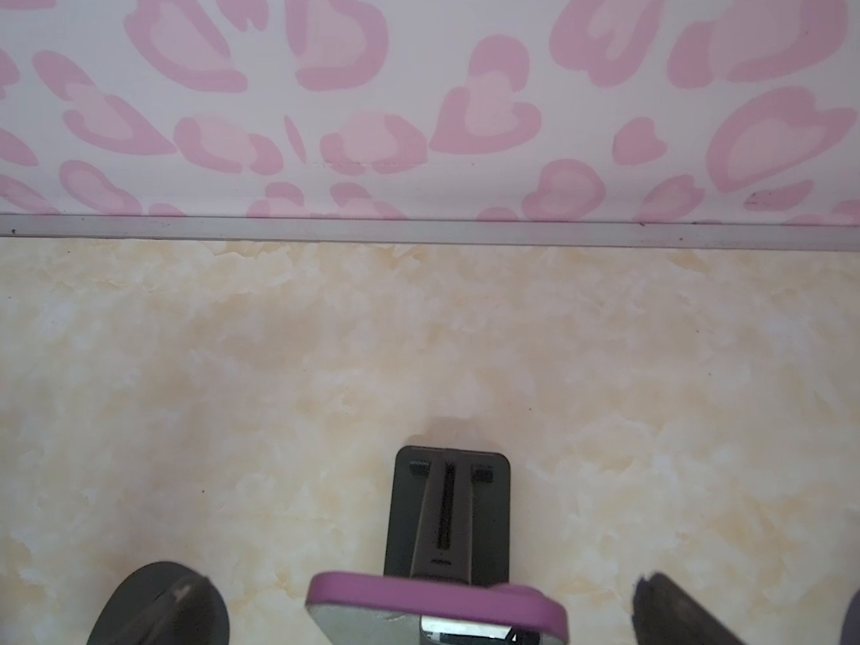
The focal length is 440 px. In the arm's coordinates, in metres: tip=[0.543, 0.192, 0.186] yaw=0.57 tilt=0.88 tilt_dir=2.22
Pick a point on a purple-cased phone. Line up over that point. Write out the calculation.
Purple-cased phone: at (379, 629)
Going straight down, the gripper lands at: (421, 594)
Gap right in the image ≈ -0.013 m
Gap up in the image ≈ -0.009 m
Image right, in the arm's axes = (cos(yaw), sin(yaw)) = (cos(0.57), sin(0.57)) = (0.842, 0.540)
Image up, in the arm's axes = (-sin(yaw), cos(yaw)) = (-0.540, 0.842)
Move = gap right × image right + gap up × image up = -0.013 × (0.842, 0.540) + (-0.009) × (-0.540, 0.842) = (-0.006, -0.015) m
Goal = tip + move = (0.543, 0.192) + (-0.006, -0.015) = (0.537, 0.177) m
Distance to move = √((-0.006)² + (-0.015)²) = 0.016 m
Lined up to begin with (within 0.02 m)? 0.016 < 0.02, so yes
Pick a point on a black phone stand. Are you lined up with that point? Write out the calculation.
Black phone stand: at (448, 500)
Going straight down, the gripper lands at: (421, 594)
Gap right in the image ≈ 0.004 m
Gap up in the image ≈ 0.032 m
Image right, in the arm's axes = (cos(yaw), sin(yaw)) = (cos(0.57), sin(0.57)) = (0.842, 0.540)
Image up, in the arm's axes = (-sin(yaw), cos(yaw)) = (-0.540, 0.842)
Move = gap right × image right + gap up × image up = 0.004 × (0.842, 0.540) + 0.032 × (-0.540, 0.842) = (-0.014, 0.029) m
Goal = tip + move = (0.543, 0.192) + (-0.014, 0.029) = (0.529, 0.221) m
Distance to move = √((-0.014)² + 0.029²) = 0.032 m
Lined up (within 0.02 m)? 0.032 ≥ 0.02, so no
